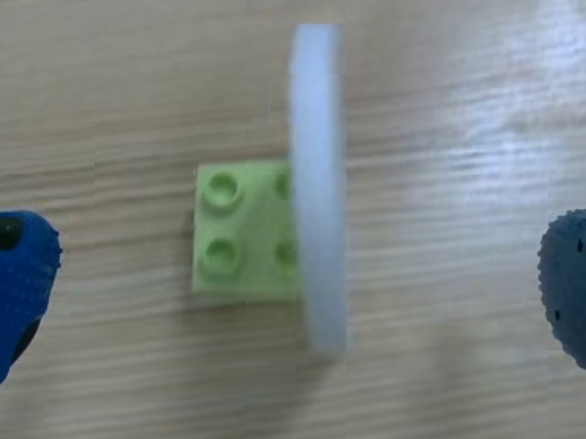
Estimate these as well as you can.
Q: In terms of distance to the camera, which is greater: the green brick seen at [243, 232] or the spot at [416, 19]?
A: spot at [416, 19]
Q: Estimate the distance between the camera and the spot at [361, 254]. Give it in mm.
A: 174
Q: Give me the range from the camera to the spot at [481, 436]. Give it in mm.
A: 160
Q: What's the depth of the spot at [226, 153] in this frame in mm?
A: 184
Q: Depth to the spot at [512, 263], please. Give it in mm.
A: 171
